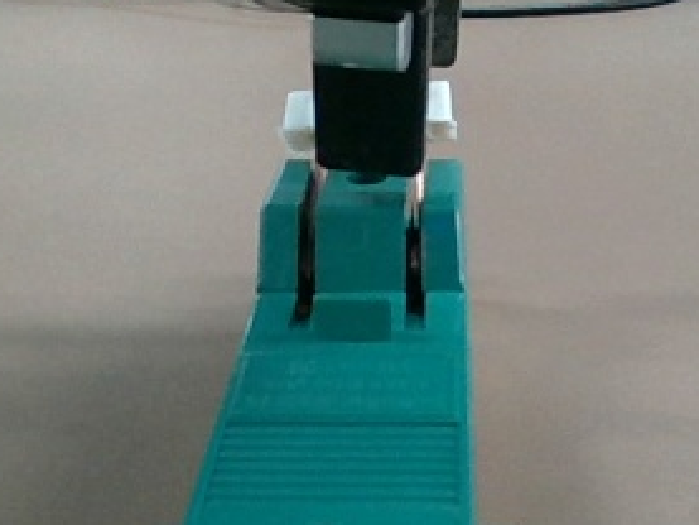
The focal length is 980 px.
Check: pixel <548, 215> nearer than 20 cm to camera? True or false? false
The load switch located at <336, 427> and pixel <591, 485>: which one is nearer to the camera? the load switch located at <336, 427>
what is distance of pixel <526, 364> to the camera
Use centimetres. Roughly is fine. 23 cm
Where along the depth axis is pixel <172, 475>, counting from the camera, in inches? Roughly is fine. 8 in
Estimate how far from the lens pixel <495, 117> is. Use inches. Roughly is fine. 15 in
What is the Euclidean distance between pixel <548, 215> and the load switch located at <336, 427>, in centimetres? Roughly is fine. 16 cm
